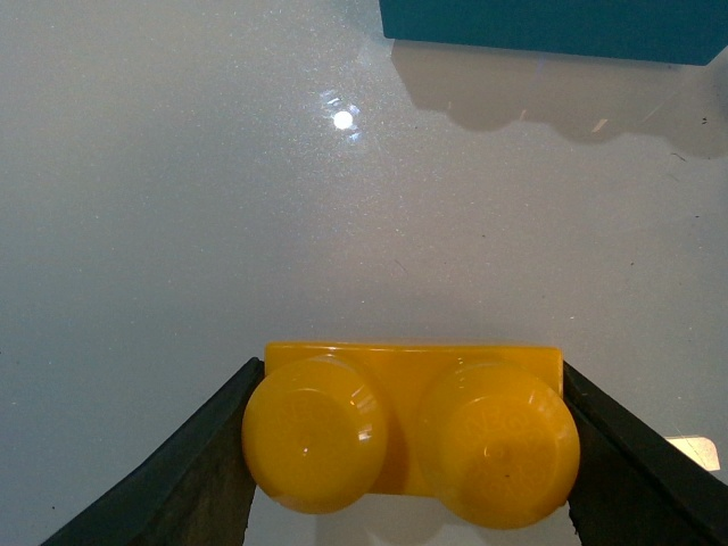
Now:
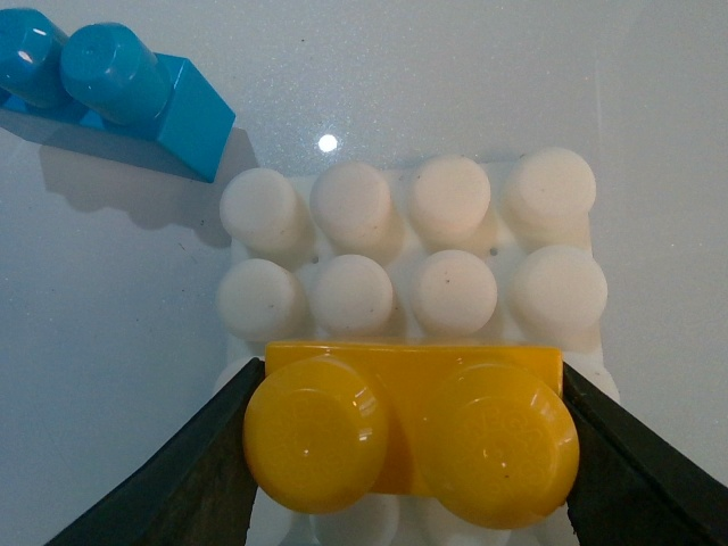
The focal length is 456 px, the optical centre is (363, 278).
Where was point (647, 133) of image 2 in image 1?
out of view
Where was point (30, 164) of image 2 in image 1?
[386, 71]
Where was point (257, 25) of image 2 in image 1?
out of view
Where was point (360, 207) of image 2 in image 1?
out of view
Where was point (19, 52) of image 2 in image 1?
out of view
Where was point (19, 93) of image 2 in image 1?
out of view
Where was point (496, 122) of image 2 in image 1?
out of view
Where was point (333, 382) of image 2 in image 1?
moved
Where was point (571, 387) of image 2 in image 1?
on the gripper
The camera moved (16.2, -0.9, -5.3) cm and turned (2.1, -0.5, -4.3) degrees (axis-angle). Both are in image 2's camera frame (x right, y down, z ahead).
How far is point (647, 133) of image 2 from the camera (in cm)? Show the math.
Match in image 1: out of view, so can't triangulate
Estimated depth ≈ 16.0 cm
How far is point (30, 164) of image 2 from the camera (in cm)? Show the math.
Match in image 1: (386, 71)
Lens distortion: small
Corrected for the turn = (386, 71) rotated by (-2.1, 0.5, 4.3) degrees = (404, 93)
Shift in x = 404 − 30 = 374 px
Pixels from centre = 404 − 363 = 41 px
Depth = (focal length × move right − pixels from centre × move ahead) ÷ shift = (456 × 16.2 − 41 × (-5.3)) ÷ 374 = (7387.2 − (-217.3)) ÷ 374 = 7604.5 ÷ 374 = 20.3 cm
